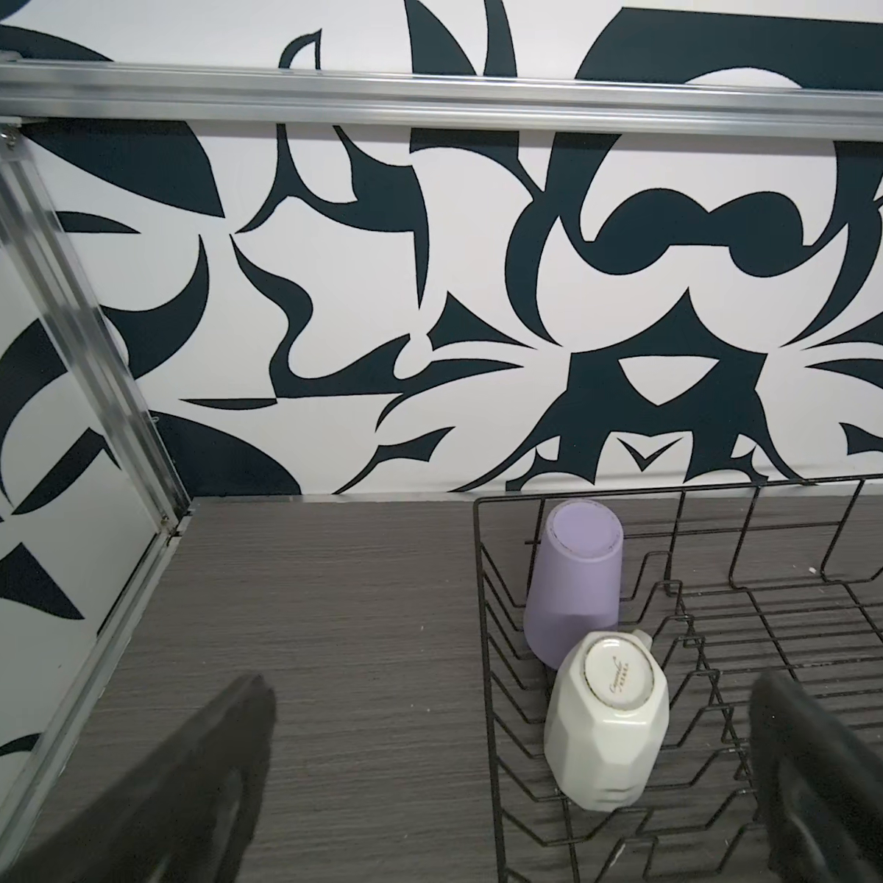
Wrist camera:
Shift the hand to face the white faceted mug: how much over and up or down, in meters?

0.064 metres right, 0.191 metres down

